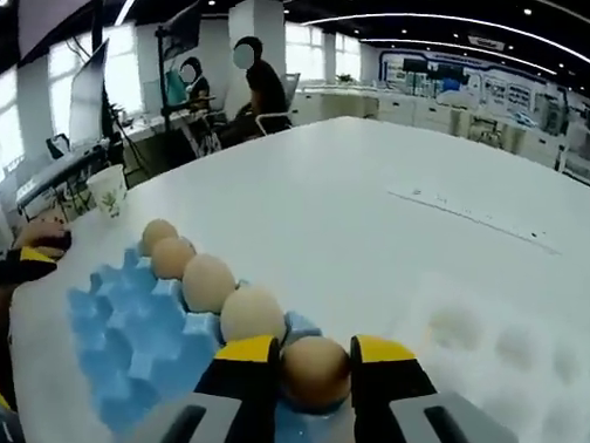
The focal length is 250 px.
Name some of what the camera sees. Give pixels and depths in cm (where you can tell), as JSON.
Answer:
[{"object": "brown egg", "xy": [314, 372], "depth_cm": 8.9}, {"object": "white tray", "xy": [544, 384]}, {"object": "blue egg tray", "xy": [135, 336], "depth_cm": 13.0}]

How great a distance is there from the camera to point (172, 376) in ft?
0.368

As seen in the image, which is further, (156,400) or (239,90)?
(239,90)

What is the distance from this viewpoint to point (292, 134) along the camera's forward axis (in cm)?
70.8

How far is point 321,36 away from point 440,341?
22.210 feet

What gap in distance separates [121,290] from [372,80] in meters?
6.636

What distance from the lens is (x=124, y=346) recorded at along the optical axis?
0.406ft

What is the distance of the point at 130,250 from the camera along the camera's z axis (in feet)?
0.702

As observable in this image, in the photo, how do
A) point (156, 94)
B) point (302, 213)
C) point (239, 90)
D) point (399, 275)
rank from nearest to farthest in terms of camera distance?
point (399, 275) < point (302, 213) < point (239, 90) < point (156, 94)

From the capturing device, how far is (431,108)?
1.963m

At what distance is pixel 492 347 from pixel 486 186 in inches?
14.76

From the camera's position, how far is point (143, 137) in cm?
157.0

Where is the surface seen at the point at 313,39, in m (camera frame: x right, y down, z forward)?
(0.352, -4.482, 4.874)

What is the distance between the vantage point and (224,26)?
3.750 m

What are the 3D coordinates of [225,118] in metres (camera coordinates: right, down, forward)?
(-0.769, -1.105, 2.450)

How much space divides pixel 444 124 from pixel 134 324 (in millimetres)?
2567

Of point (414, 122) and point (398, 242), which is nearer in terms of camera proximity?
point (398, 242)

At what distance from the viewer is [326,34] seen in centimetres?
494.9
